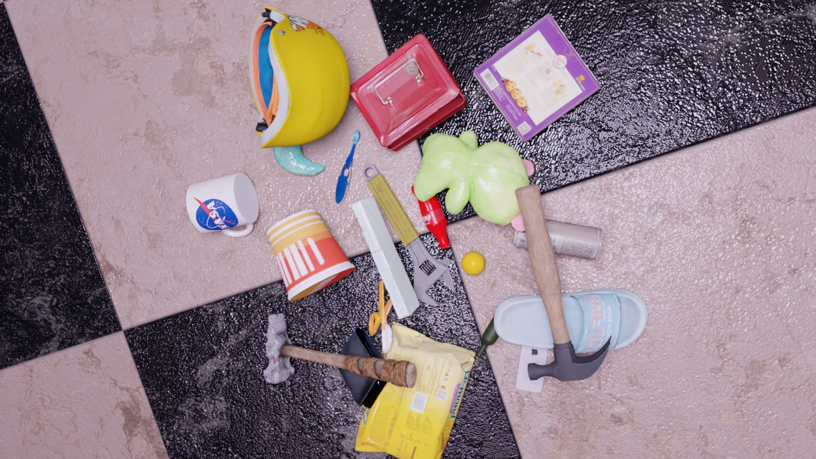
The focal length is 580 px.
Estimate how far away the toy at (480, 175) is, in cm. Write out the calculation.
Edge pixels: (422, 158), (529, 185)
Real size ≈ 17.6 cm
Size in the image = √((529 - 422)² + (185 - 158)²) = 110 px
Depth = focal length × real size / size in the image = 580 × 17.6 / 110 = 92.8 cm
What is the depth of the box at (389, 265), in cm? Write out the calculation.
Edge pixels: (361, 199), (410, 314)
Real size ≈ 20.5 cm
Size in the image = √((410 - 361)² + (314 - 199)²) = 125 px
Depth = focal length × real size / size in the image = 580 × 20.5 / 125 = 95.1 cm
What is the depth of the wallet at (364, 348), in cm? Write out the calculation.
Edge pixels: (357, 328), (370, 407)
Real size ≈ 13.9 cm
Size in the image = √((370 - 357)² + (407 - 328)²) = 80 px
Depth = focal length × real size / size in the image = 580 × 13.9 / 80 = 100.8 cm
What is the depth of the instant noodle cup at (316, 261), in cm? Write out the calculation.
Edge pixels: (288, 216), (324, 288)
Real size ≈ 13.7 cm
Size in the image = √((324 - 288)² + (288 - 216)²) = 80 px
Depth = focal length × real size / size in the image = 580 × 13.7 / 80 = 99.3 cm
